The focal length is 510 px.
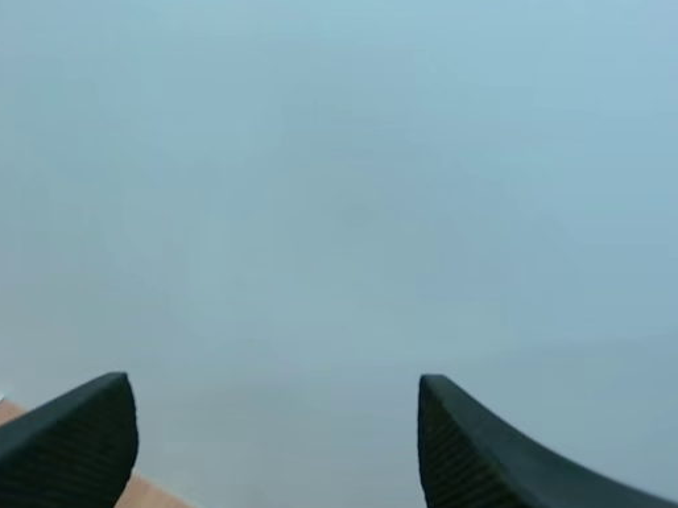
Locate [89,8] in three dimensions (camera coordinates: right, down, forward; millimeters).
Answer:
(-160, -157, 324)

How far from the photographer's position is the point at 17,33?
0.362 metres

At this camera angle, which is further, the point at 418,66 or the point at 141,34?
the point at 141,34

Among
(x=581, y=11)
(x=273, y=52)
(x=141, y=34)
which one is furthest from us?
(x=141, y=34)

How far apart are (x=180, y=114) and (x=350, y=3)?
0.142 metres

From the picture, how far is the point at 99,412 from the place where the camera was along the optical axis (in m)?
0.097

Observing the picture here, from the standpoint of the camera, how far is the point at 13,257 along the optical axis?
1.380 feet

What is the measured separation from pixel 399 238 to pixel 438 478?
195 mm

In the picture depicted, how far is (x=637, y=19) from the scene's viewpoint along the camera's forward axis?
0.186m

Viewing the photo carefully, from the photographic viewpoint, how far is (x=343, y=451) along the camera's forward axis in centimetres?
40.6

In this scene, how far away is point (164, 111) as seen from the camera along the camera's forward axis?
13.12 inches

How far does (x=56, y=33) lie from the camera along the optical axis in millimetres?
346

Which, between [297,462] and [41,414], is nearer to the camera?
[41,414]

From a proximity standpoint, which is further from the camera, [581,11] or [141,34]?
[141,34]

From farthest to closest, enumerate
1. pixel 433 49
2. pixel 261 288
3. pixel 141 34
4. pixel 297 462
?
1. pixel 297 462
2. pixel 261 288
3. pixel 141 34
4. pixel 433 49

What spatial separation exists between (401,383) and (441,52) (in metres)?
0.207

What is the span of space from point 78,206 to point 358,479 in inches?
12.53

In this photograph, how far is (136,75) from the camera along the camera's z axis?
1.084 ft

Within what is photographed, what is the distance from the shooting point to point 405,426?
0.355m

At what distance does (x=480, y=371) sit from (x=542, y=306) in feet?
0.200

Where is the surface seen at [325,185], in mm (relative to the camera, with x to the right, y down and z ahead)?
(-8, -39, 294)

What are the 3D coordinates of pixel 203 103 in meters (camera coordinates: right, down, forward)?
(-0.083, -0.092, 0.313)

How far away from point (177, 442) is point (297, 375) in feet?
0.545
